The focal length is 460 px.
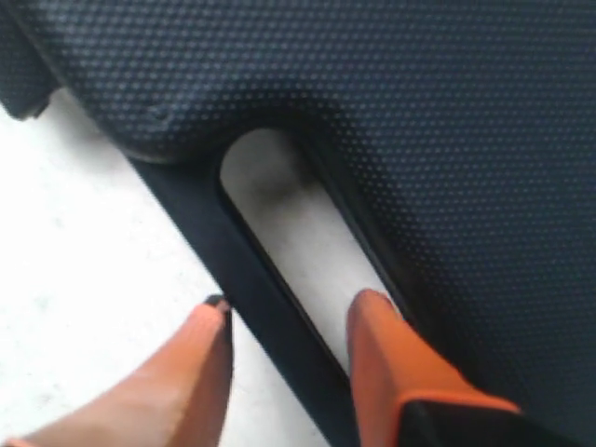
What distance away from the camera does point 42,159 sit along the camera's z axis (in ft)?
0.436

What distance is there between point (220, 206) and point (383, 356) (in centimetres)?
5.0

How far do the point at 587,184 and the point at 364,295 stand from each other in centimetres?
6.0

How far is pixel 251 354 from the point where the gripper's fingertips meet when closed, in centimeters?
3.8

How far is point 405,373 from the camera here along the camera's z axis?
81mm

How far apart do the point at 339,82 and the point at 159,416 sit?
7.0cm

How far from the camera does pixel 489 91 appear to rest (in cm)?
10.5

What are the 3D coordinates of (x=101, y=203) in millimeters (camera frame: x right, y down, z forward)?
(-58, 0, 138)

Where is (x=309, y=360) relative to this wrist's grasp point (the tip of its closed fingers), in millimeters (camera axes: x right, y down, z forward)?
(4, 9, 0)

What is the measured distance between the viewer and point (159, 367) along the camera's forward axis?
0.080 m

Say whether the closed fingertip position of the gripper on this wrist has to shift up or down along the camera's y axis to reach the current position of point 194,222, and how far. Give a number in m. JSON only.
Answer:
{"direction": "up", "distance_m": 0.028}

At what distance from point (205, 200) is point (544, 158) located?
8.1 centimetres

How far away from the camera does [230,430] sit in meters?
0.155

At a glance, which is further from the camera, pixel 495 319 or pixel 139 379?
pixel 495 319

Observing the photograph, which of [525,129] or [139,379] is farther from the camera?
[525,129]

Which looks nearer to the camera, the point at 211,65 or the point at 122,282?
the point at 211,65

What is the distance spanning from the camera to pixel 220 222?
0.110 meters

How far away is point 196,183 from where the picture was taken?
0.349 feet

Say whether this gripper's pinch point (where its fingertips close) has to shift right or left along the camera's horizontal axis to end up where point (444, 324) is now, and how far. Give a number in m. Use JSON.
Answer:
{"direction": "right", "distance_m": 0.037}

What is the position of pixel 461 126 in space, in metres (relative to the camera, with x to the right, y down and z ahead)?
(0.037, -0.018, 0.105)

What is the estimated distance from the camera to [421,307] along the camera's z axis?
0.377 ft

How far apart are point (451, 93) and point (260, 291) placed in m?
0.065

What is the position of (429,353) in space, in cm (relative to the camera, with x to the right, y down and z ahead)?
(2.5, 2.8, 8.8)

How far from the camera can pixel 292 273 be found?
0.146 meters
